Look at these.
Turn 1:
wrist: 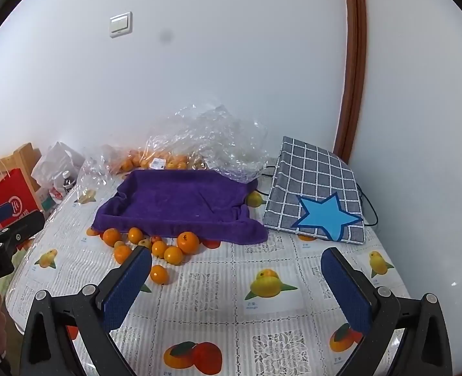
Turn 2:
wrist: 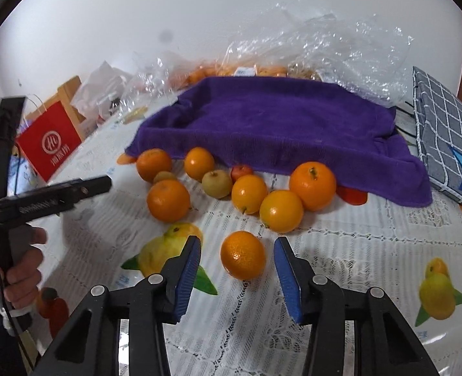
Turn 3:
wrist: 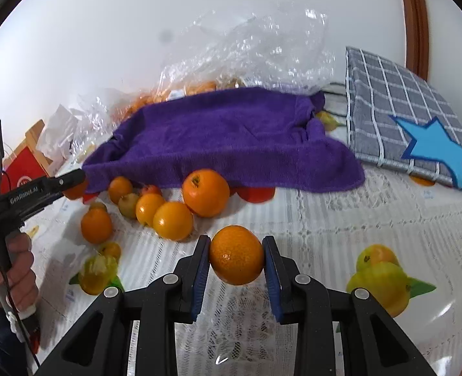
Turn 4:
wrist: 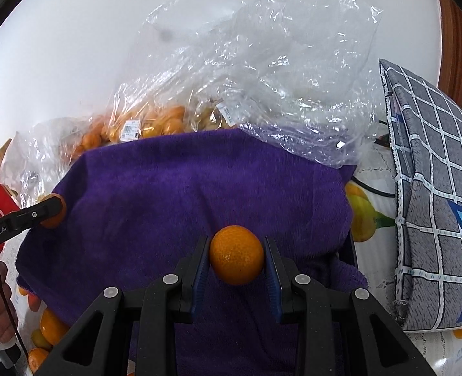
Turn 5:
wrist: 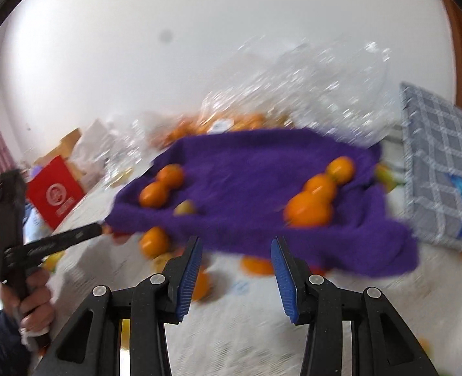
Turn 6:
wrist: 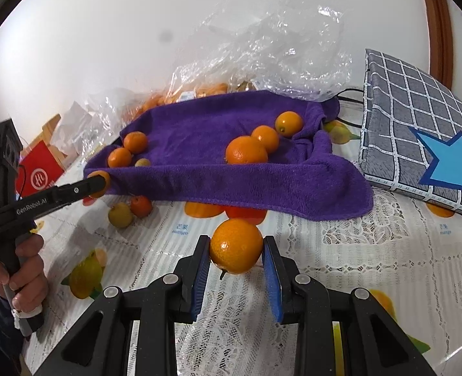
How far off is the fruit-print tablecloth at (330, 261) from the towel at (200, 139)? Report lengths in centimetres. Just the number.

23.8

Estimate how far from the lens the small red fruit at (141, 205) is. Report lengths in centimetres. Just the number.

19.2

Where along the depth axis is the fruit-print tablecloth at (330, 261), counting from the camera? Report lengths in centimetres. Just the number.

12.1

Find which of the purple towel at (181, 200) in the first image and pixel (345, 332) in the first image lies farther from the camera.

purple towel at (181, 200) in the first image

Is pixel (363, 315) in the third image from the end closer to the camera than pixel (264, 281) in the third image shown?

yes

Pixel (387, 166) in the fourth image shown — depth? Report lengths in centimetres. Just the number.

17.3

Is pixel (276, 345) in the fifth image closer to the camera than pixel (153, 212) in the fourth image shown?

yes

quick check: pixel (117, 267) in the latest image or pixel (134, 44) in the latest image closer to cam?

pixel (117, 267) in the latest image

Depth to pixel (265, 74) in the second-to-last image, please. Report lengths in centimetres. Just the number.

38.1

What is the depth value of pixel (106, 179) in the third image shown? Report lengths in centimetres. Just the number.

24.1

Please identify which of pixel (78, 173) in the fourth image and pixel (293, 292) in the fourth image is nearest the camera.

pixel (293, 292) in the fourth image

